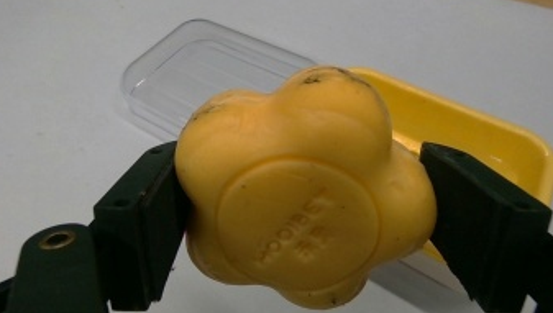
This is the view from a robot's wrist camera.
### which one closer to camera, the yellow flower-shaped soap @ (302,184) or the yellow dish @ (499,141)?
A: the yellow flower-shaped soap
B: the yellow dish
A

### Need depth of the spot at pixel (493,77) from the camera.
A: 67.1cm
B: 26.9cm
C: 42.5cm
B

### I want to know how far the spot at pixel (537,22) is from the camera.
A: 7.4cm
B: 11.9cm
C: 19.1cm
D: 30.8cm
D

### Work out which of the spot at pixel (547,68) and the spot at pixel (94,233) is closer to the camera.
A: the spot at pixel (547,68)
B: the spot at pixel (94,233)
B

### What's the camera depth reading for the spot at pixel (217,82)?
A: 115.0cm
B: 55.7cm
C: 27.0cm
C

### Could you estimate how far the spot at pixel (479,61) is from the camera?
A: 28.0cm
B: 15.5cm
A

